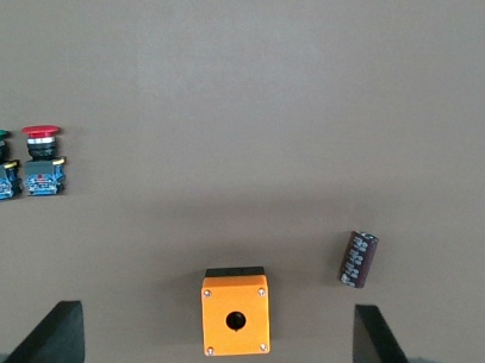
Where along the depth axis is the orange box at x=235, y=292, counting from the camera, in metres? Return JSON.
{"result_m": 0.500}
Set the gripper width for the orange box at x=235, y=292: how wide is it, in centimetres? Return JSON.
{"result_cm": 7.1}
